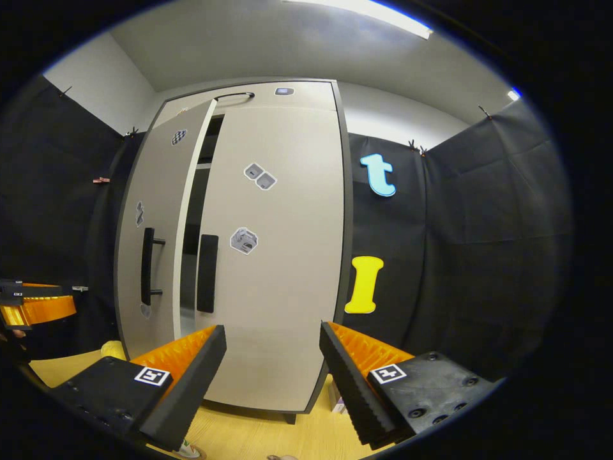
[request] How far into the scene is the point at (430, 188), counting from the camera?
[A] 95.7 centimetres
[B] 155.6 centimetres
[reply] A
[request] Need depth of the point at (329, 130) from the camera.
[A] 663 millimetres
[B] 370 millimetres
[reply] B
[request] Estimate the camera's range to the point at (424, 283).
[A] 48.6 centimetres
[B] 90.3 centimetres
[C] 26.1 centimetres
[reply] B
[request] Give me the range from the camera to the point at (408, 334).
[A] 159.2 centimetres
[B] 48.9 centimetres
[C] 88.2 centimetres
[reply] C
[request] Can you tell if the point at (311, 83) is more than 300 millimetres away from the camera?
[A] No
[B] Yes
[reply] B
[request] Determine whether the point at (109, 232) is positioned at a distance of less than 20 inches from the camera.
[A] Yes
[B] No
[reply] B
